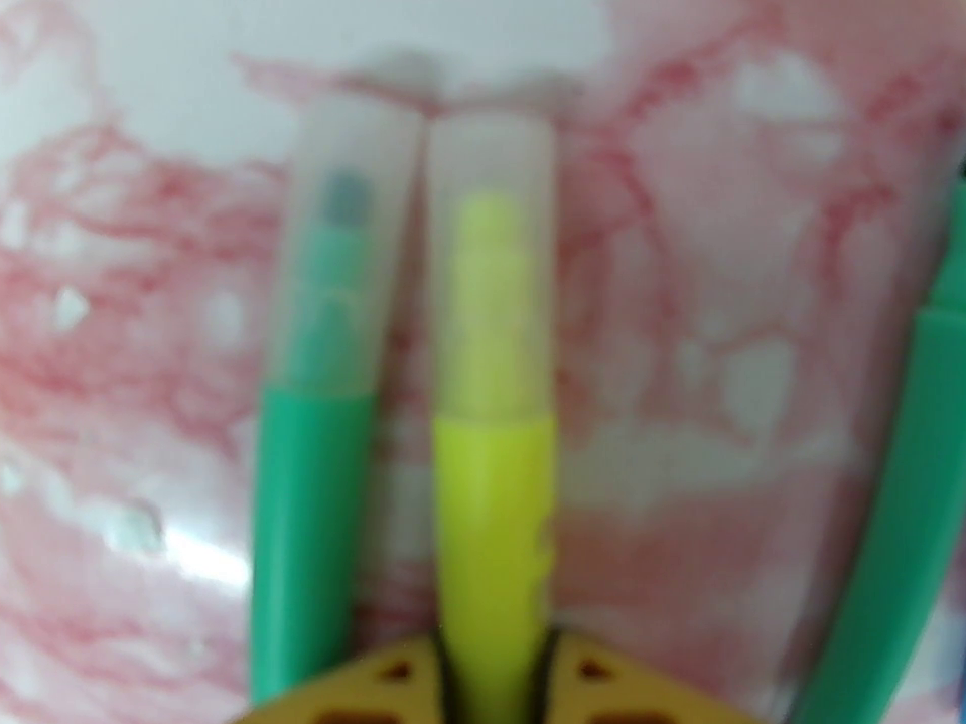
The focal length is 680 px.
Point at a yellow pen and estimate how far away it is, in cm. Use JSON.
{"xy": [490, 498], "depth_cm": 7.7}
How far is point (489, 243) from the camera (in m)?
0.08
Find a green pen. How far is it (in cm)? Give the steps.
Position in the image: (303, 498)
Opposite edges: (261, 392), (375, 408)
Size in the image = √((375 − 261)² + (408 − 392)²) = 115 px
Real size ≈ 1.5 cm
Distance from the camera = focal length × real size / size in the image = 680 × 1.5 / 115 = 8.9 cm
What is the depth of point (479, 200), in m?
0.08
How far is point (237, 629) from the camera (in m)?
0.10
